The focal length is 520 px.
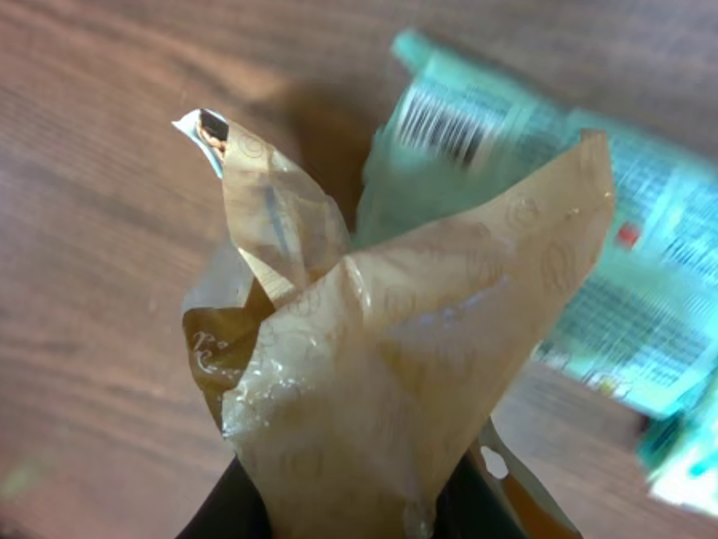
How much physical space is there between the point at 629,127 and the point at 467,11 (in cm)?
6.0

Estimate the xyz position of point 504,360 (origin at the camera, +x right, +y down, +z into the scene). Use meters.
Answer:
(0.022, 0.014, 0.077)

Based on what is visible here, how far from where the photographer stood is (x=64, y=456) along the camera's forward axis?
31.2 cm

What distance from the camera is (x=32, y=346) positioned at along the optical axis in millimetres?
284

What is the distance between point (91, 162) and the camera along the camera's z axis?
0.737 feet

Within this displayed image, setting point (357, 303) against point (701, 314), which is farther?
point (701, 314)

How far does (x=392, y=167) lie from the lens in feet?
0.525

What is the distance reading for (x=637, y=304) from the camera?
0.443 ft

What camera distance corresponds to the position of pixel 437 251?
3.27 inches

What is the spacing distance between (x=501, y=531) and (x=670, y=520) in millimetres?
179

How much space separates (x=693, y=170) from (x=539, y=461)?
0.125m

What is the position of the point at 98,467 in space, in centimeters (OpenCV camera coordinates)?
(-15.2, 11.6, 30.5)

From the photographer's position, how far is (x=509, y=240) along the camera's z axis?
0.087 metres

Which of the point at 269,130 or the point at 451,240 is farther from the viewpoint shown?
the point at 269,130

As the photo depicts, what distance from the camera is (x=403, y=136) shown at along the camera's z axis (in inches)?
6.11

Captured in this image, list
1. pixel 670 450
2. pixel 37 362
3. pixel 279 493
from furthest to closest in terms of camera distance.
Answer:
pixel 37 362 → pixel 670 450 → pixel 279 493

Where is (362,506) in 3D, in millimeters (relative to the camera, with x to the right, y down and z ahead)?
(0, 30, 67)

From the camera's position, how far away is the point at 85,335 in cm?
26.6

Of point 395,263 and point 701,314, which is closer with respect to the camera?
point 395,263

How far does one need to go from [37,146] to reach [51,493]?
226 millimetres

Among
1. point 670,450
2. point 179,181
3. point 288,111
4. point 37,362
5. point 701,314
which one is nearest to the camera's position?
point 701,314

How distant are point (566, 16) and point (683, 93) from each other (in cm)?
4.0

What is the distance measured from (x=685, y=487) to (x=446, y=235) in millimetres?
134
